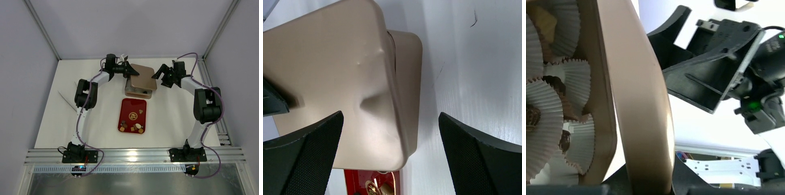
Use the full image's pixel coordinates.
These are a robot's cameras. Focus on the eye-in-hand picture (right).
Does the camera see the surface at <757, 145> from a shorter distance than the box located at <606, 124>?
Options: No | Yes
No
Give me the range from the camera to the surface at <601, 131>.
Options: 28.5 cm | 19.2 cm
28.5 cm
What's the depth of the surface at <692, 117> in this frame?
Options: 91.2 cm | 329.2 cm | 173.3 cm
91.2 cm
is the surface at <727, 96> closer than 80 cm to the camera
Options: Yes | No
Yes
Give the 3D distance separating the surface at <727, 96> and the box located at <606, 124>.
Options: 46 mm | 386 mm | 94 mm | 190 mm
190 mm
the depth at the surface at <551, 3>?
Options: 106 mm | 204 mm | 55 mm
204 mm
